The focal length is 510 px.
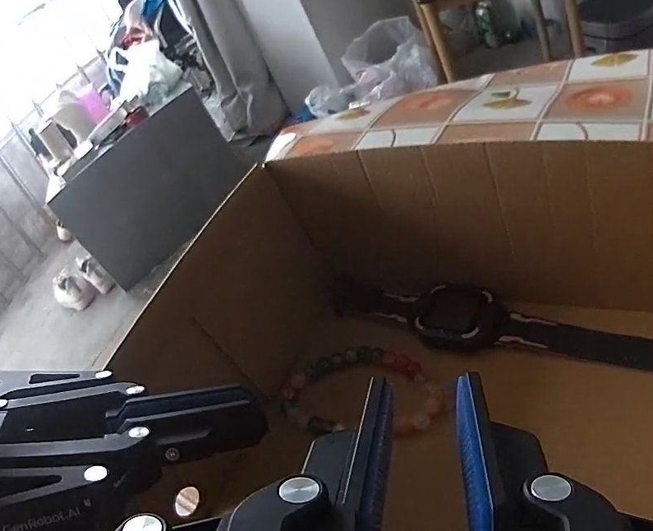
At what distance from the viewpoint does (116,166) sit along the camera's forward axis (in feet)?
3.878

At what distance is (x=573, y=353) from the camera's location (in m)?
0.218

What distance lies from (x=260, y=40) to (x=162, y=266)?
712 millimetres

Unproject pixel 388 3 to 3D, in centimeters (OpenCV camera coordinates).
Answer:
(17.4, -85.7, 152.2)

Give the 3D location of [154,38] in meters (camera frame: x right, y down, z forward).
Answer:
(-0.557, -0.691, 1.424)

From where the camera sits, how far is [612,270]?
0.686 feet

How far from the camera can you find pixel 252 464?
26.5 centimetres

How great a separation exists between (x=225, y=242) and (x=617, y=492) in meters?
0.224

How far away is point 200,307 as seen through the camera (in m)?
0.261

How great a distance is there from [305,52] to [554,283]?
131.9 cm

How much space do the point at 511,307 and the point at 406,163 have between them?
0.096 metres

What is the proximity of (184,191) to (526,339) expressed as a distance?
46.83 inches

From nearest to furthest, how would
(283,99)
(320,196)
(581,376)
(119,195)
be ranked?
(581,376)
(320,196)
(119,195)
(283,99)

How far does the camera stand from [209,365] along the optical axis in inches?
10.41

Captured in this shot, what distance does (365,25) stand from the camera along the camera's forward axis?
145.3cm

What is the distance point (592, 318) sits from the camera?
0.228 m

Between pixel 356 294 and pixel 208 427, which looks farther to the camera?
pixel 356 294

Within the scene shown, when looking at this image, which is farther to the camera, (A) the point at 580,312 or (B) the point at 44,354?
(B) the point at 44,354

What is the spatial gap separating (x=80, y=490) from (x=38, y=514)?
1.5 cm

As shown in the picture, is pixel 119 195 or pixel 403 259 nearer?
pixel 403 259

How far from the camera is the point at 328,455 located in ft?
0.303

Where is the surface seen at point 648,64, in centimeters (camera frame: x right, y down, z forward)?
(29.7, -19.6, 39.1)

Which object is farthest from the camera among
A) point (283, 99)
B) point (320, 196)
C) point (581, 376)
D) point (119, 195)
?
point (283, 99)
